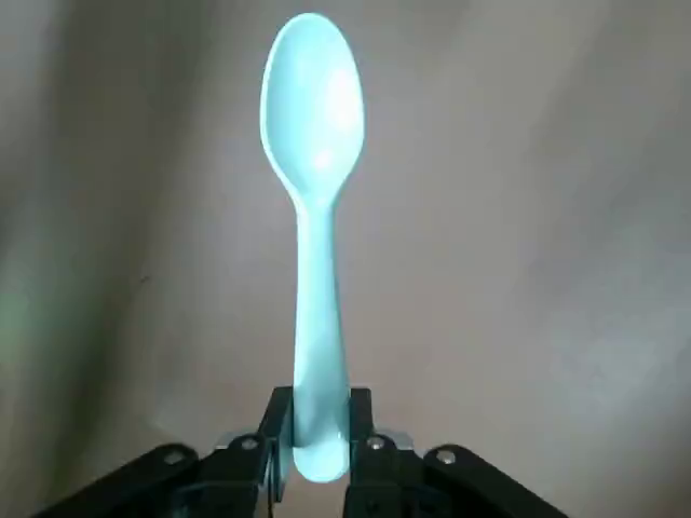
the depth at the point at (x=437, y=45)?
321 mm
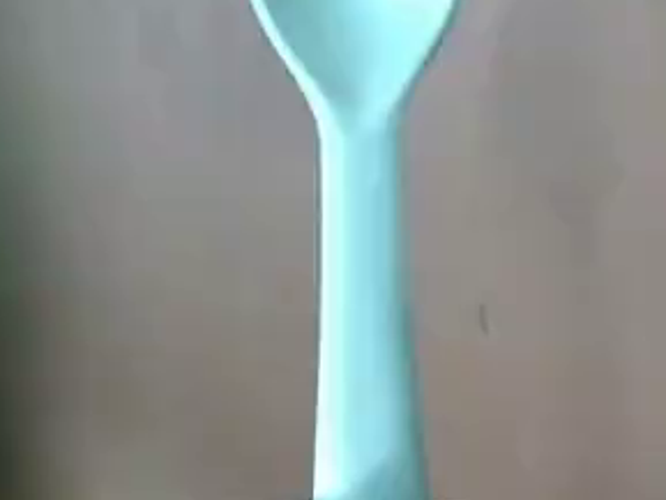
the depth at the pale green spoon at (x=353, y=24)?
130 mm
